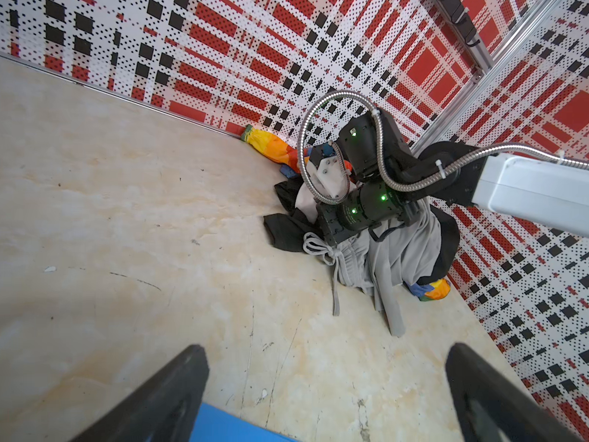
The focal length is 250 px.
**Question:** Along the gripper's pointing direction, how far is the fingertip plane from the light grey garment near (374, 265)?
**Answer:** Roughly 29.6 cm ahead of the tips.

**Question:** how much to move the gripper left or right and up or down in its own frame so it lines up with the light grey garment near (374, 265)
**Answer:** Go 9.1 cm to the right and 18.3 cm down.

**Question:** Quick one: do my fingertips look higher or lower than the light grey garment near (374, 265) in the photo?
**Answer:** In the photo, the fingertips appear lower than the light grey garment near (374, 265).

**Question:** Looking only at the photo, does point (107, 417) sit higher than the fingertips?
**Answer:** No.

